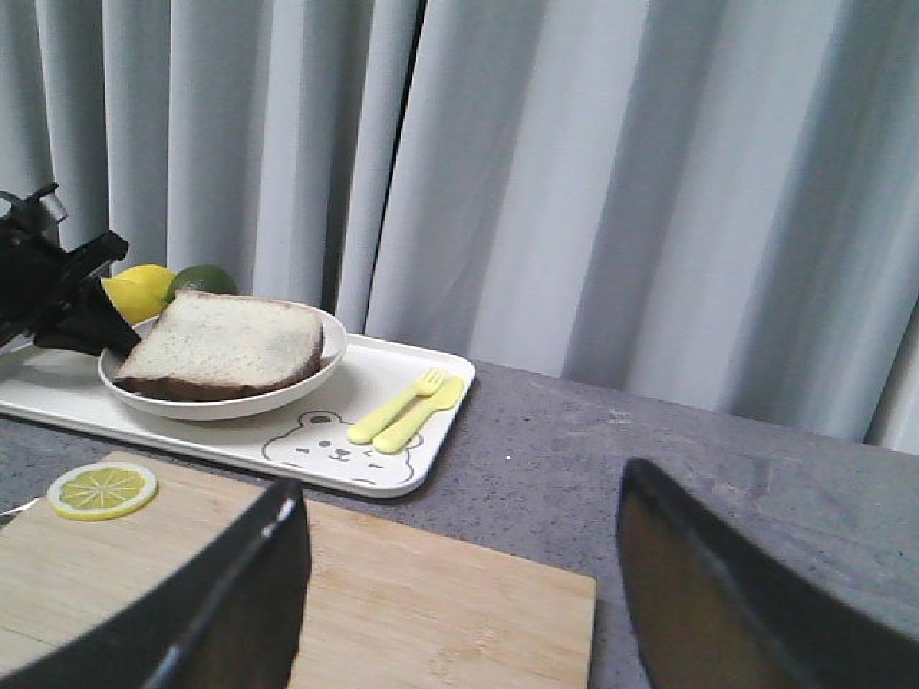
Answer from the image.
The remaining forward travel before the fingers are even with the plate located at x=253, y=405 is 38.5 cm.
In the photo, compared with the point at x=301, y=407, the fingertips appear lower.
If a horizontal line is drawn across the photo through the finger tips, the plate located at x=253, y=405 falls above it.
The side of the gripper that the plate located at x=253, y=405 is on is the left.
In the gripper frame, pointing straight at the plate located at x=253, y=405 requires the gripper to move down.
